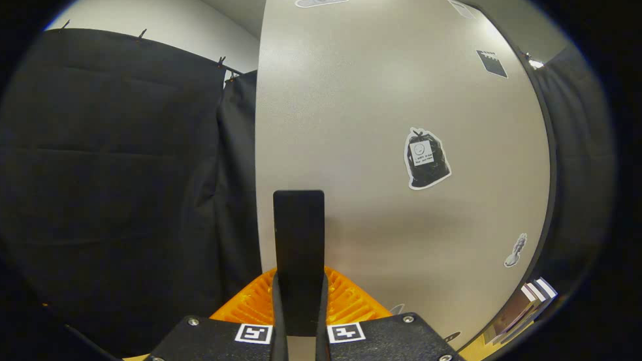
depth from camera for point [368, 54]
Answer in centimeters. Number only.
17
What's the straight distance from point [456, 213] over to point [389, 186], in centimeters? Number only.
7
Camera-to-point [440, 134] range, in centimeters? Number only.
16
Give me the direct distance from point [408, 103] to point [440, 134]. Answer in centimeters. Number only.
4
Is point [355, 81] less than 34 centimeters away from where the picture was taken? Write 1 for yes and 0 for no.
1
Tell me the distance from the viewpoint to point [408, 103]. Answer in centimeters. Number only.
16
